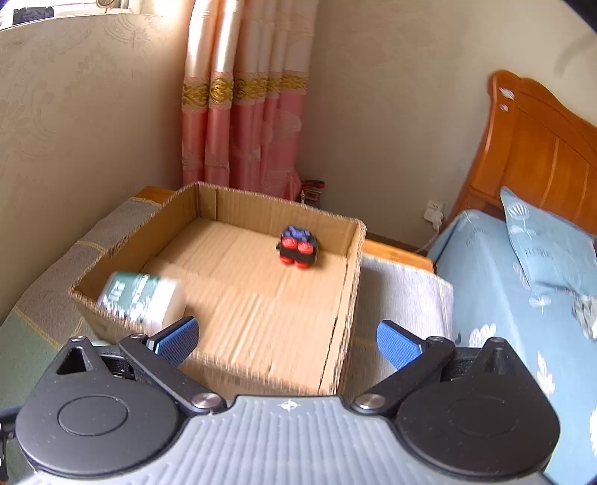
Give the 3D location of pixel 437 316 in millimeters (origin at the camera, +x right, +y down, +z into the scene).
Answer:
(212, 86, 348)

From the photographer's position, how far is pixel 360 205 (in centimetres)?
127.3

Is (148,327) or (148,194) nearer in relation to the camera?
(148,327)

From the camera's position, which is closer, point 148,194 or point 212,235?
point 212,235

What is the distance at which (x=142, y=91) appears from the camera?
1.364 feet

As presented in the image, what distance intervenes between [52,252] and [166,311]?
0.29 m

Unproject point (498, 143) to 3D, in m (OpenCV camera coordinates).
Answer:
(0.792, -0.424, 0.761)

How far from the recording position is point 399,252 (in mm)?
443

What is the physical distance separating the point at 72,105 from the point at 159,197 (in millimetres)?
244

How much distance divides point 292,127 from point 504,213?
892mm

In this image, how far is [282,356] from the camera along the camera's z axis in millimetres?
262

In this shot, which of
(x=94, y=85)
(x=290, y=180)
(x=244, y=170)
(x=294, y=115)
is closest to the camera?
(x=94, y=85)

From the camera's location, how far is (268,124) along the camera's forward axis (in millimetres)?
720

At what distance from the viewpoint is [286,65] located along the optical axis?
2.278ft

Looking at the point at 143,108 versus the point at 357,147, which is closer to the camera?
the point at 143,108

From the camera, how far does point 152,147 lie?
0.52 m

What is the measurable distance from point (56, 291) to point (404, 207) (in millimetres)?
1303

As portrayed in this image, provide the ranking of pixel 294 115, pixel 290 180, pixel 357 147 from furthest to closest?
pixel 357 147 → pixel 290 180 → pixel 294 115

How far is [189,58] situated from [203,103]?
0.349 ft

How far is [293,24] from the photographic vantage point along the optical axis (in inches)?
23.28

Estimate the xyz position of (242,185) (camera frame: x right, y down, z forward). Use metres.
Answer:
(-0.117, -0.181, 0.690)

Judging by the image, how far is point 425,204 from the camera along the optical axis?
3.860 feet

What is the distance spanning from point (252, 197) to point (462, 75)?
106.1cm
